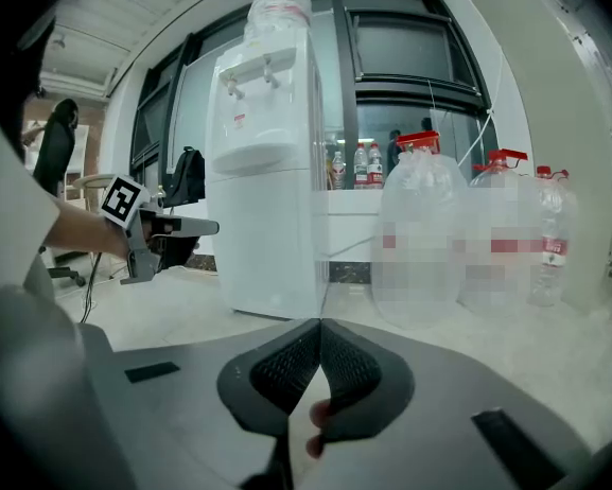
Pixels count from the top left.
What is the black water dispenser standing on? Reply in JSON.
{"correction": "The water dispenser is white, not black.", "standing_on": "the floor"}
From this vantage point, how far off is the dispenser at pixel x=264, y=188? Report lengths in cm.
35.2 centimeters.
Depth reading at point x=449, y=316? Report lengths in cm.
34.8 centimeters.
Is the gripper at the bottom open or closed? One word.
Closed
what is distance of point x=184, y=331 to the camera
Report lengths in cm.
39.1 centimeters.
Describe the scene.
A white water dispenser stands on a pale floor in front of dark-framed windows, with large clear plastic bottles with red tops to its right. Smaller bottles sit on the windowsill behind. On the left, an arm is visible with a gray gripper device bearing a black-and-white square marker, and the camera's own gripper is at the bottom.
